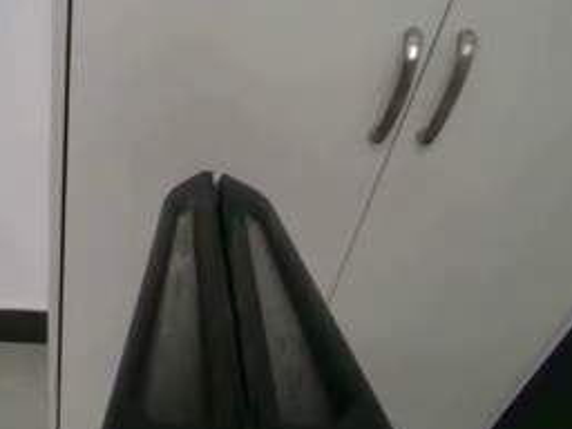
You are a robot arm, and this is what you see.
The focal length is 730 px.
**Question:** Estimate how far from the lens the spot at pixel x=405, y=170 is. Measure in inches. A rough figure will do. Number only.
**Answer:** 23

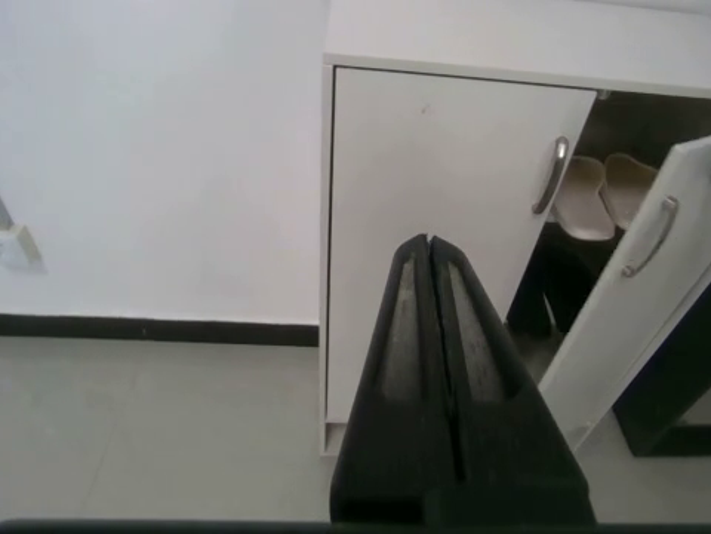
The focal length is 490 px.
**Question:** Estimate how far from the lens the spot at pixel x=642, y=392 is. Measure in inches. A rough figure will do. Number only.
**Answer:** 36

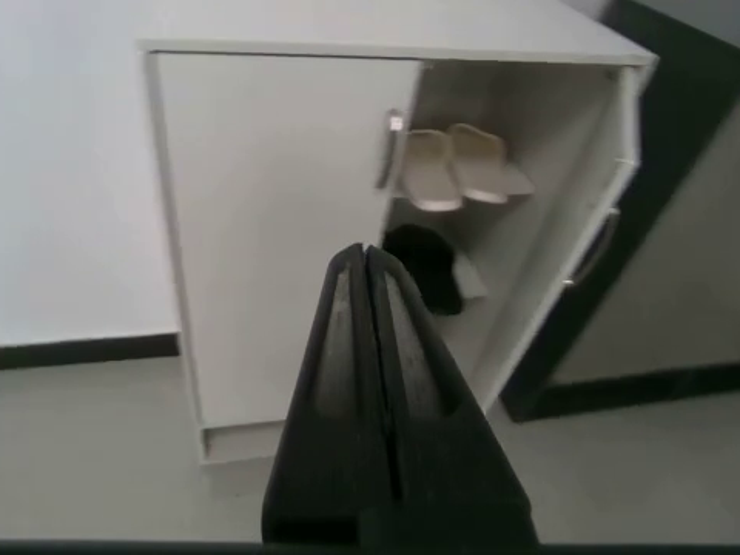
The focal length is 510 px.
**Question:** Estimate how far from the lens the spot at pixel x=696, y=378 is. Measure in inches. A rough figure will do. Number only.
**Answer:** 46

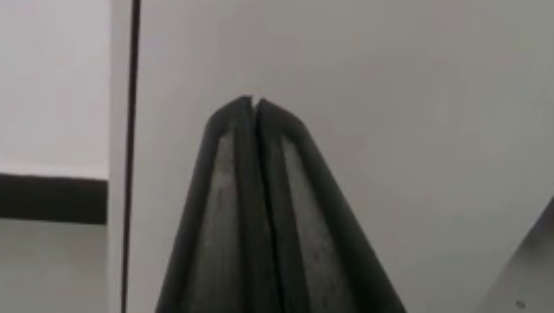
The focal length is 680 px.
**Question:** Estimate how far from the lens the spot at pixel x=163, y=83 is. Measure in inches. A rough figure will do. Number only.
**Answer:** 11

